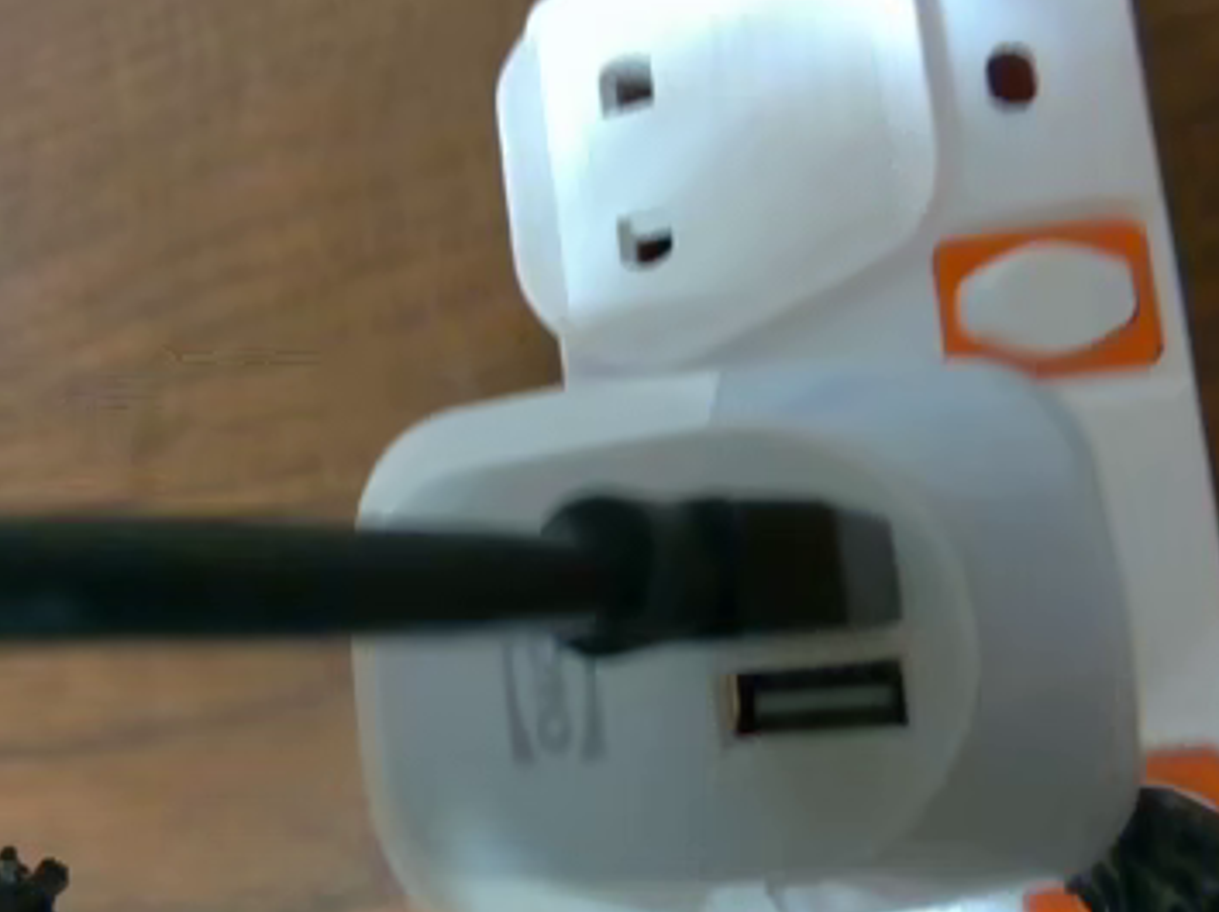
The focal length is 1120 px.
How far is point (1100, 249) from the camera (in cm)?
11.4
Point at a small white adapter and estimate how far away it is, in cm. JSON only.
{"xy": [735, 782], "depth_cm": 9.1}
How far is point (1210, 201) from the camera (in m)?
0.133
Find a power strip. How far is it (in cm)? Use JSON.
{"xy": [828, 125], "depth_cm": 12.0}
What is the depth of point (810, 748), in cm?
8.9
